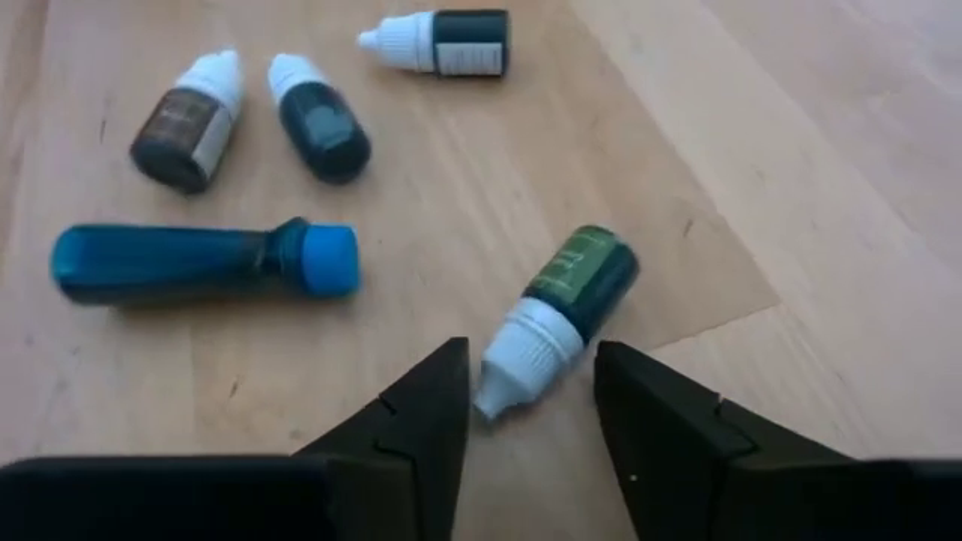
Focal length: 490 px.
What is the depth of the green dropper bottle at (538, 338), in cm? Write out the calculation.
True size ≈ 4.9 cm
Endpoints: (481, 411), (619, 238)
Apparent size = √((619 - 481)² + (411 - 238)²) = 221 px
Distance = focal length × true size / apparent size = 490 × 4.9 / 221 = 10.9 cm
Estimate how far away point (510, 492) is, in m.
0.100
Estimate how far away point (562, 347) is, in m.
0.102
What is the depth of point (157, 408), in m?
0.108
